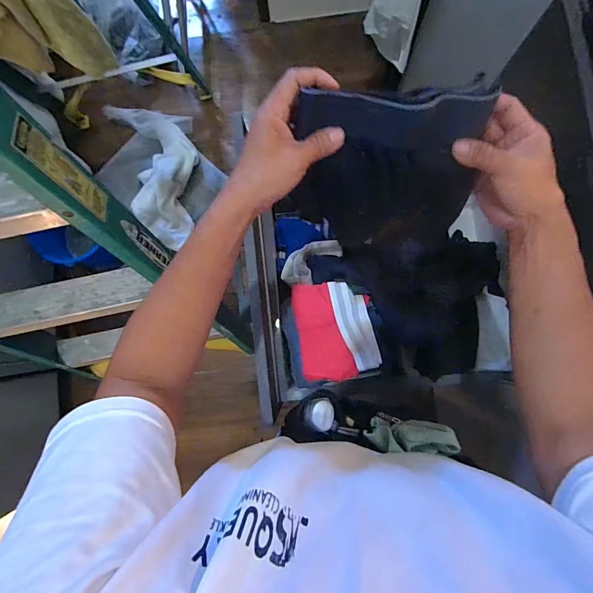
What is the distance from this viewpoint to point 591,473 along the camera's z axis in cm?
25.4

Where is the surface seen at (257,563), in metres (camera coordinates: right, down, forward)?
(-0.024, 0.163, 0.215)

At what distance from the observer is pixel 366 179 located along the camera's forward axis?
0.732 m

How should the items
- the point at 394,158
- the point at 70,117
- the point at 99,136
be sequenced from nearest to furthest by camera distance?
1. the point at 394,158
2. the point at 70,117
3. the point at 99,136

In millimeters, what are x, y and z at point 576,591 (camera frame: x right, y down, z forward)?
(153, 162, 193)

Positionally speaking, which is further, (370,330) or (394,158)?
(394,158)

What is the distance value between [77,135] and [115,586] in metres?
1.613

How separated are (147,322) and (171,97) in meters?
1.439

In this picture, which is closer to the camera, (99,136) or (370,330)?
(370,330)

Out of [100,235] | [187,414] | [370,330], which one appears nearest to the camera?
[100,235]

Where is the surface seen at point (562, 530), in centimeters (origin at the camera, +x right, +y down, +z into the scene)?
(17.4, 15.3, 23.1)

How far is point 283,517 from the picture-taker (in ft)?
0.837

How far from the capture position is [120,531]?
0.681ft

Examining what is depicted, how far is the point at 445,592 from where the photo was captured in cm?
20.5

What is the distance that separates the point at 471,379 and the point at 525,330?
34.2cm

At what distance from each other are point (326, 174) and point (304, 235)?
0.137m

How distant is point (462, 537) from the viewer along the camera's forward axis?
24.8 centimetres

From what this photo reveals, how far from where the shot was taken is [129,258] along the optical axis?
1.900ft

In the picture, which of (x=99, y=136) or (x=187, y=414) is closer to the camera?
(x=187, y=414)

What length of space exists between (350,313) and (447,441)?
0.259 m

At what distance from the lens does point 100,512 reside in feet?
0.689

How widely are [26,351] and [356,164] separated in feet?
3.364

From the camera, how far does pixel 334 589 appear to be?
204mm
